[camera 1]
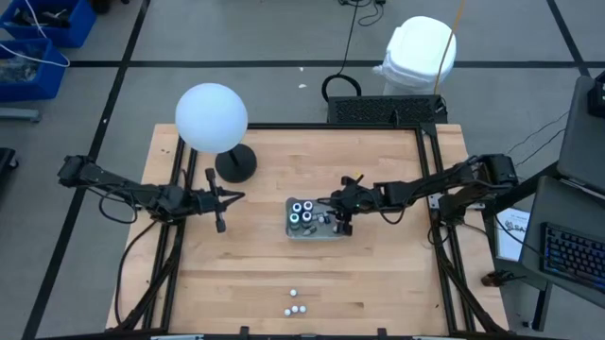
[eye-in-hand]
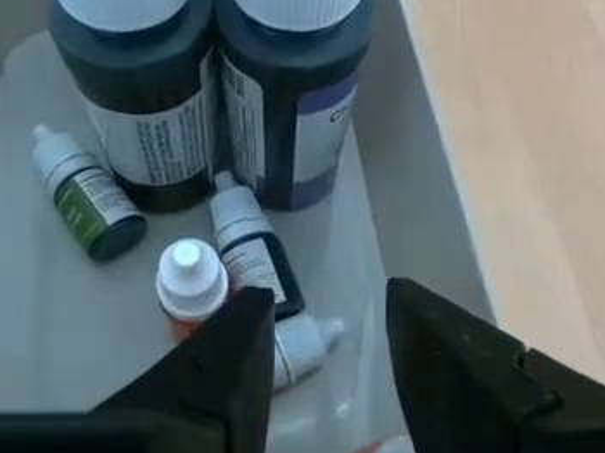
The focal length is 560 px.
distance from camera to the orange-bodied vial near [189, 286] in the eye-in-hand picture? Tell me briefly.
That's 0.128 m.
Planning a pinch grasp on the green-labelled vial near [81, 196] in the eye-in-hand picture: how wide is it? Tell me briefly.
Roughly 0.018 m.
